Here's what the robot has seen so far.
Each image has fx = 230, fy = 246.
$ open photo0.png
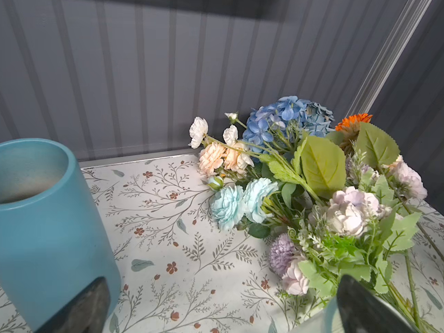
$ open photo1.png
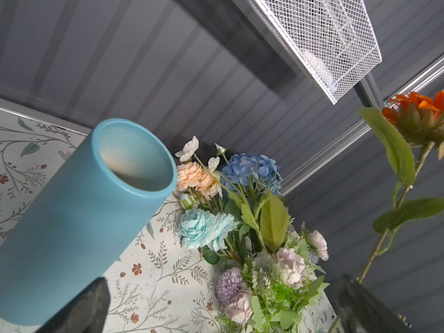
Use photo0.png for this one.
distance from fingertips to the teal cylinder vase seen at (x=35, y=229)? Around 0.142 metres.
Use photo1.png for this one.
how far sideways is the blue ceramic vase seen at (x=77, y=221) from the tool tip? Left by 0.097 metres.
